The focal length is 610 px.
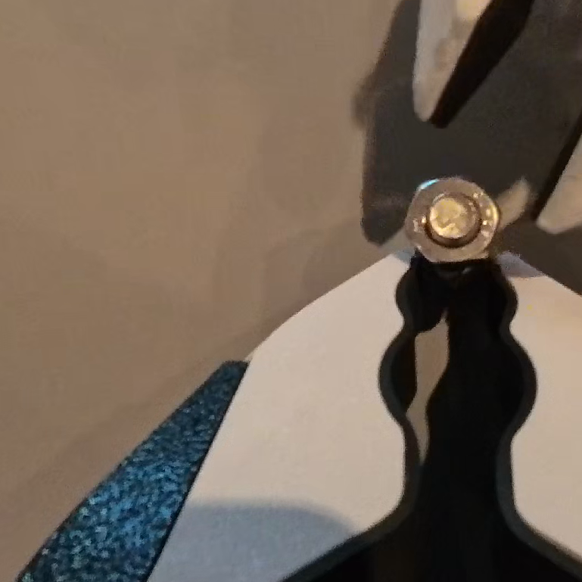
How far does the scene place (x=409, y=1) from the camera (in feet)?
0.532

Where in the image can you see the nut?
(449, 224)

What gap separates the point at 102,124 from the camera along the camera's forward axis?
0.580 ft

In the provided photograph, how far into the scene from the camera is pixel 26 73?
7.31 inches

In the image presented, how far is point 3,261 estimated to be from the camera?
0.573 ft

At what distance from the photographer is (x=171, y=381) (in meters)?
0.156
